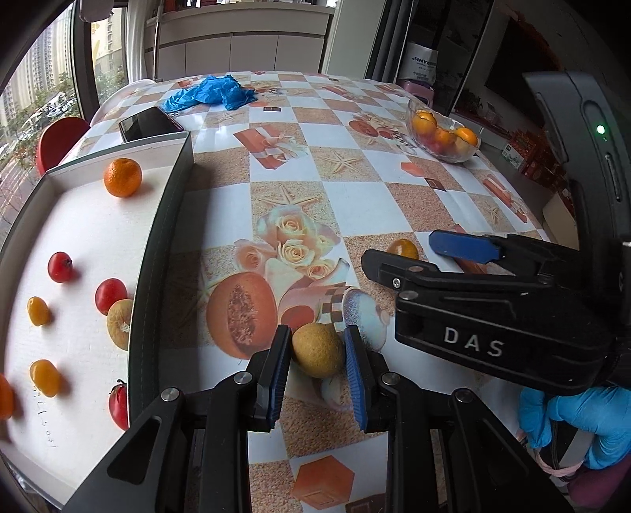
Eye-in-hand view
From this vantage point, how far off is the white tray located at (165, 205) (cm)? I'd say 13.0 centimeters.
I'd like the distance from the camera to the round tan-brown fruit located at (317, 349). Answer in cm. 10.4 centimeters from the camera.
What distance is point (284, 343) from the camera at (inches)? It's roughly 4.1 inches from the lens.
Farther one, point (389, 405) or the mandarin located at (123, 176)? The mandarin located at (123, 176) is the farther one.
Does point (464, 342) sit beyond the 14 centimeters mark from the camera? no
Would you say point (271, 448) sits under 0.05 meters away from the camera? no
